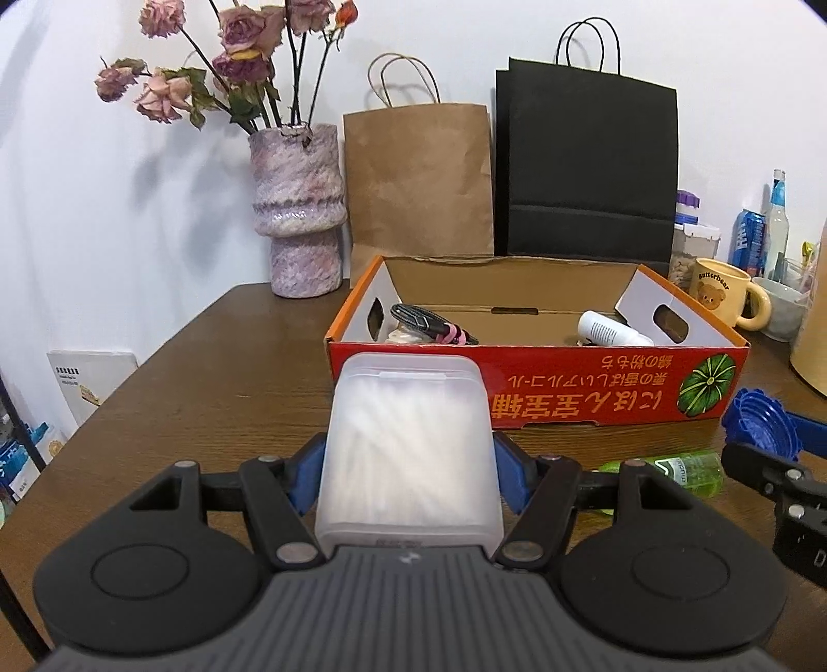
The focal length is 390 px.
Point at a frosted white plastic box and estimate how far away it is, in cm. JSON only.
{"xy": [409, 472], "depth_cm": 11.2}
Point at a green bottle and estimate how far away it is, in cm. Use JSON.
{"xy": [699, 472], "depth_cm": 17.5}
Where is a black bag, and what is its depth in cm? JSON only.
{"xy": [587, 141], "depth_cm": 41.9}
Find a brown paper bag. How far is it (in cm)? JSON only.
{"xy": [417, 164], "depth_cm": 49.6}
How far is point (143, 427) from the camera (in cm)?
27.7
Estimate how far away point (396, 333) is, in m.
0.34
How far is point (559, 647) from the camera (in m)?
0.04
